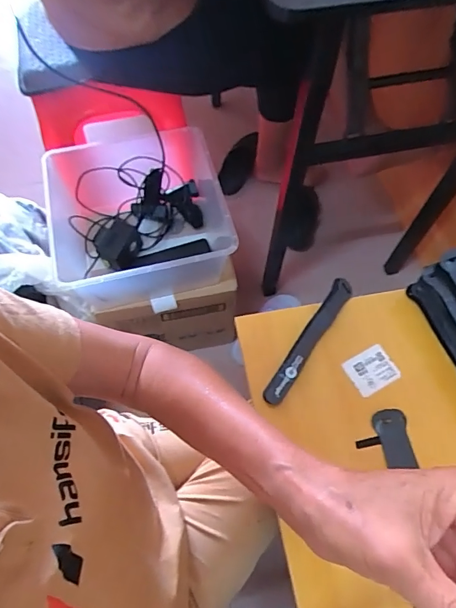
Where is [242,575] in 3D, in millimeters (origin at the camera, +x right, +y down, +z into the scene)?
(16, 312, 485)

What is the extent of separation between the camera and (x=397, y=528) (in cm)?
18.3

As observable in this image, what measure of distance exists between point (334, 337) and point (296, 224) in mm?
666

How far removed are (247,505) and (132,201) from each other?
61.8 cm

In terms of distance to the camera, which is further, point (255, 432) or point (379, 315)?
point (379, 315)

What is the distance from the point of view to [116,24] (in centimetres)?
66.6

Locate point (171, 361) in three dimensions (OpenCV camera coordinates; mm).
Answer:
(-47, 49, 357)

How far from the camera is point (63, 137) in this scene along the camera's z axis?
0.902 metres

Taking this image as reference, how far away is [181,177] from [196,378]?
635 millimetres

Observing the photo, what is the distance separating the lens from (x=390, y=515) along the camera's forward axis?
18.9 cm

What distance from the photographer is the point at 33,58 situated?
2.538 feet

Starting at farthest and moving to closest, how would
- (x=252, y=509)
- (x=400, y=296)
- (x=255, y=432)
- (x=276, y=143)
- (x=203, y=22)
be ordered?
(x=276, y=143)
(x=203, y=22)
(x=400, y=296)
(x=252, y=509)
(x=255, y=432)

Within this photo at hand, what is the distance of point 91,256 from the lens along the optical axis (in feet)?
2.747

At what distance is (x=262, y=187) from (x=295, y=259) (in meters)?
0.278

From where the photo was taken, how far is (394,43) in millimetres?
600

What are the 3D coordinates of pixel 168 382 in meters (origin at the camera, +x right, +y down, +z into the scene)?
(-0.047, 0.062, 0.336)

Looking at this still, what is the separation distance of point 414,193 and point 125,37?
2.908 feet

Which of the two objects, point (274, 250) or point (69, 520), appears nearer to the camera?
point (69, 520)

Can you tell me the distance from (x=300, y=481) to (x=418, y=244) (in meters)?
0.946

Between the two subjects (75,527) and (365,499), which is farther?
(75,527)

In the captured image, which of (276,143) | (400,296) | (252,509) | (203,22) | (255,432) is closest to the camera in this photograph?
(255,432)

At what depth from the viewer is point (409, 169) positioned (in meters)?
1.161

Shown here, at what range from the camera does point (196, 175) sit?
0.870 m
